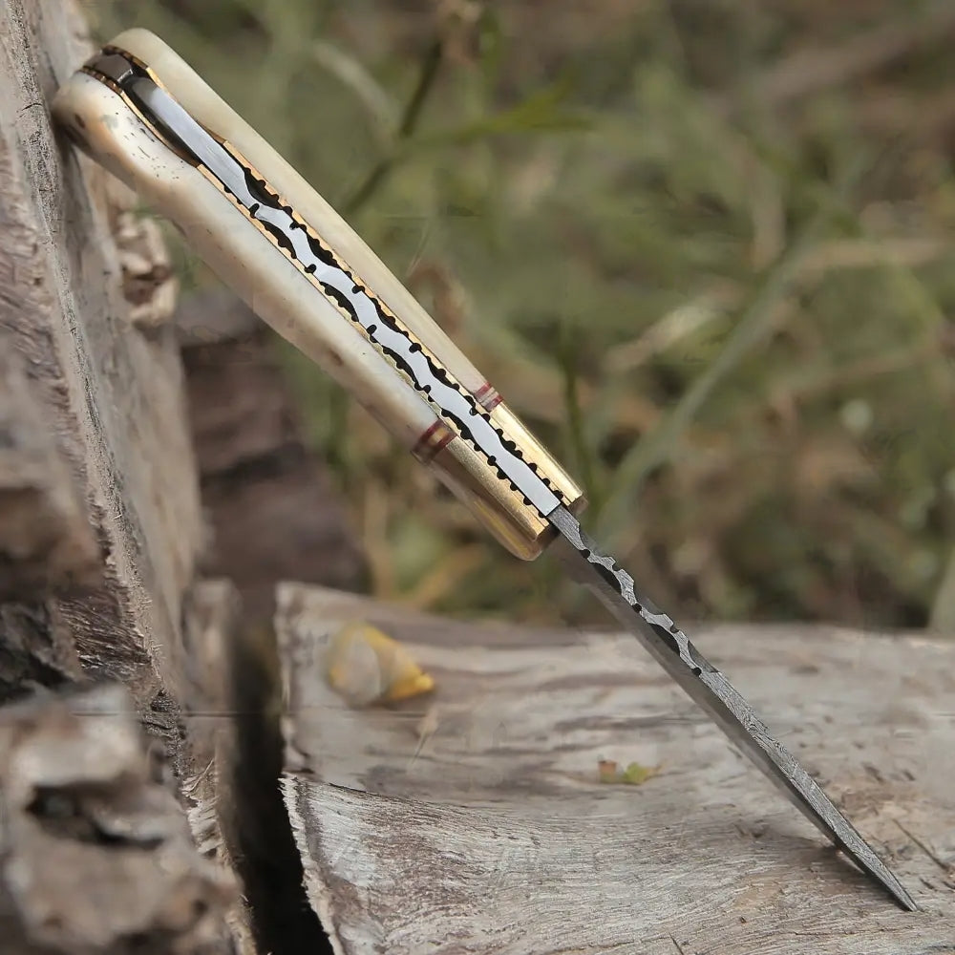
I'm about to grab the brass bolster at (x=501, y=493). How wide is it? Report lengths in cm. 1.5
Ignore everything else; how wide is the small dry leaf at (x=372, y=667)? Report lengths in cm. 1.4
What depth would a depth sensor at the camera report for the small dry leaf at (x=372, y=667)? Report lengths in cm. 29.8
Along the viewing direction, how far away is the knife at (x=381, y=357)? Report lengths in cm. 25.6
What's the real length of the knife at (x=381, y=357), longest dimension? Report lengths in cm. 17.9
